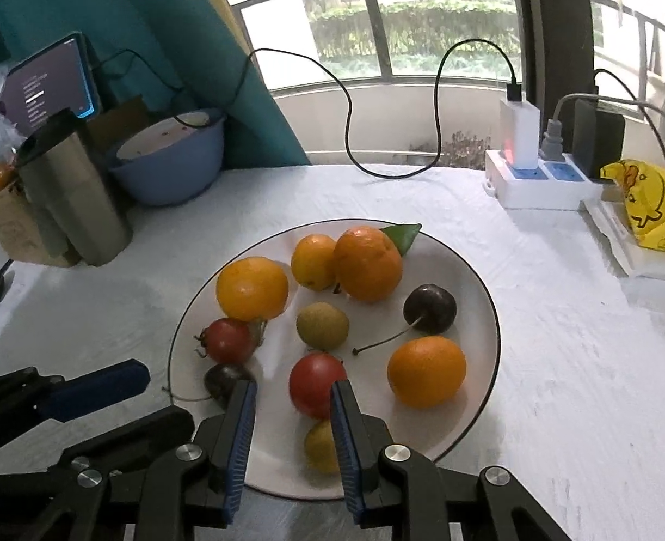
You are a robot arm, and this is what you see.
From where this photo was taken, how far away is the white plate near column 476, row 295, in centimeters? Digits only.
16.8
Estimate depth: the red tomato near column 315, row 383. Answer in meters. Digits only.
0.142
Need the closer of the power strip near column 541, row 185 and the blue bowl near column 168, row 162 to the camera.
power strip
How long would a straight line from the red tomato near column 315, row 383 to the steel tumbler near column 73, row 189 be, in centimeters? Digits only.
29.2
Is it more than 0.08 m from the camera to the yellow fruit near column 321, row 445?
yes
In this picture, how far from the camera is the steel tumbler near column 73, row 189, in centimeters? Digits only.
24.5
